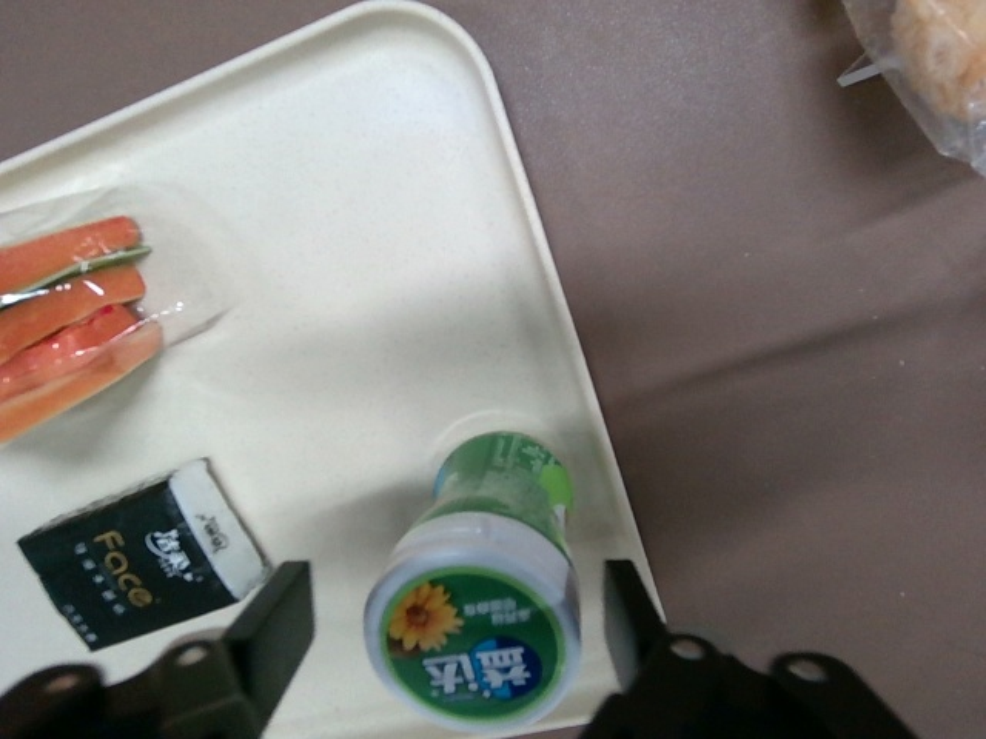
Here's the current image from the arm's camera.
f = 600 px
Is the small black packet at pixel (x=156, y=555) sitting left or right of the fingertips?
Left.
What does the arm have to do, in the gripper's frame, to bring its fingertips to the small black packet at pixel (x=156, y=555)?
Left by 4.5 inches, then down by 0.8 inches, then forward by 2.2 inches.
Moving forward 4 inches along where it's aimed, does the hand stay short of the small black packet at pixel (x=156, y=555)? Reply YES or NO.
NO.
